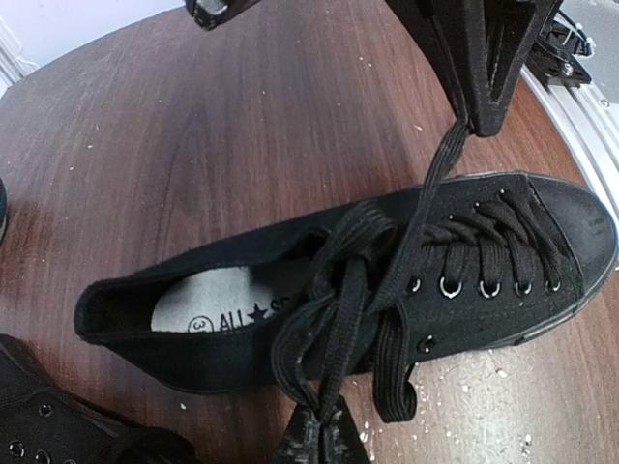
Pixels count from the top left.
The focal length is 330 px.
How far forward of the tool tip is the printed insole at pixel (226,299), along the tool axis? around 5.7 centimeters
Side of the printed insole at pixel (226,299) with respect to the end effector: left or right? left
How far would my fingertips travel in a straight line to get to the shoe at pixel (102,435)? around 10.8 centimeters
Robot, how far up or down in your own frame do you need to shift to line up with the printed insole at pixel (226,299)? up: 0.3 centimeters
